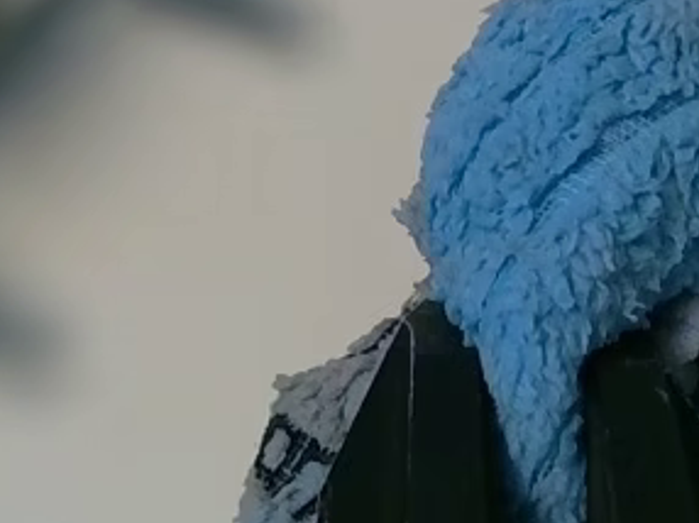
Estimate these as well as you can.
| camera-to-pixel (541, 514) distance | 9.6 cm |
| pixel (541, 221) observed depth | 10.1 cm |
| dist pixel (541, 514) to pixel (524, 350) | 1.7 cm |
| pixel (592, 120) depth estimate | 10.1 cm |
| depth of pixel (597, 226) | 9.8 cm |
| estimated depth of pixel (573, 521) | 9.6 cm |
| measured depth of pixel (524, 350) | 10.0 cm |
